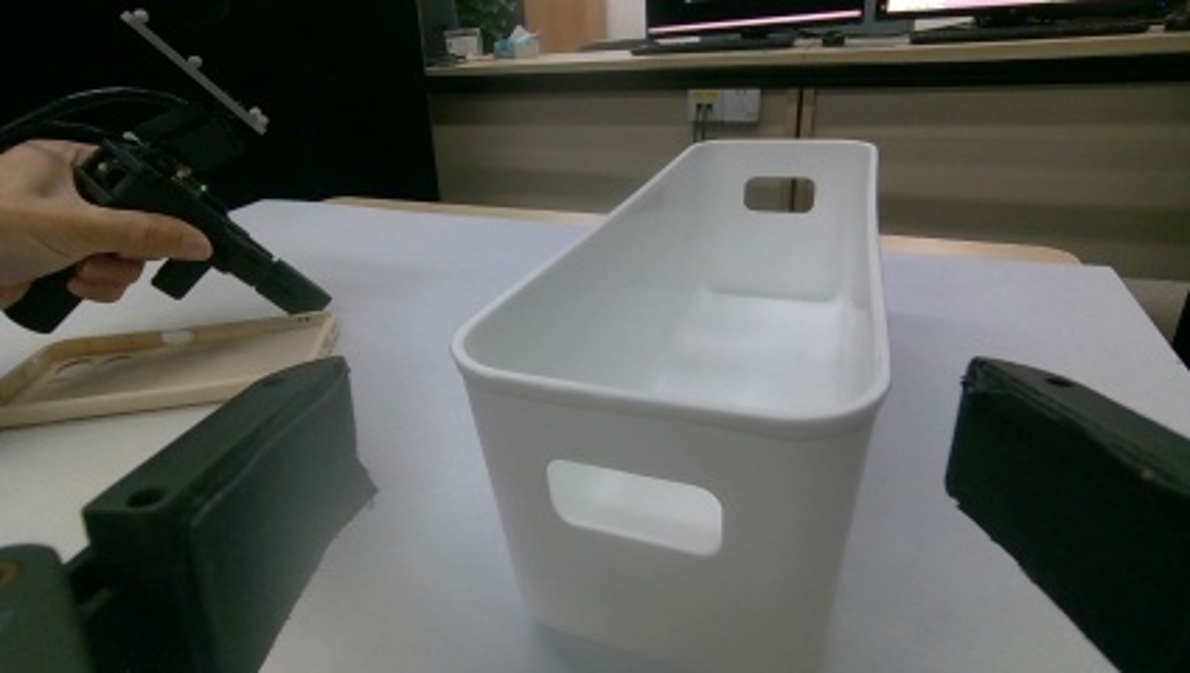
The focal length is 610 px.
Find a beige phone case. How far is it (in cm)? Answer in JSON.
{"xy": [110, 374], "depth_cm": 35.0}
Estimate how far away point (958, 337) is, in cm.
32.5
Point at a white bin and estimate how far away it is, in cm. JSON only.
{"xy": [674, 363], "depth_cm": 31.6}
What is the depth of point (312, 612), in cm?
19.7
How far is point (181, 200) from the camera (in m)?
0.32
